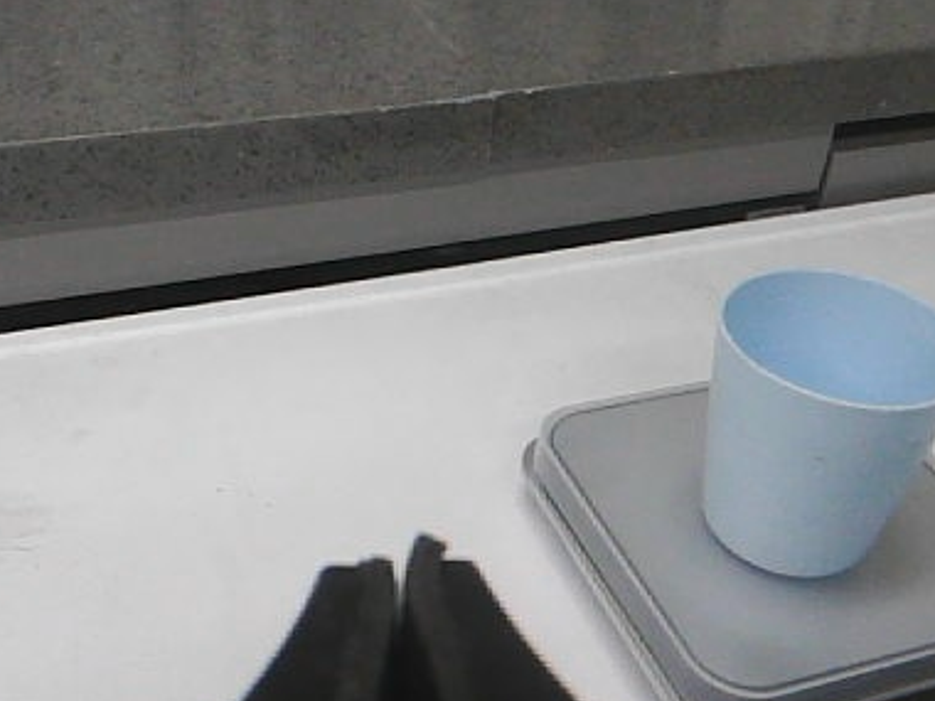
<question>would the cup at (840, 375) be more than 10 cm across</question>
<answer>No</answer>
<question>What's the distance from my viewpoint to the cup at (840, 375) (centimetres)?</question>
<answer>41.9 cm</answer>
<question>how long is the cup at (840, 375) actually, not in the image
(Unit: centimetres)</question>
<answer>10.3 cm</answer>
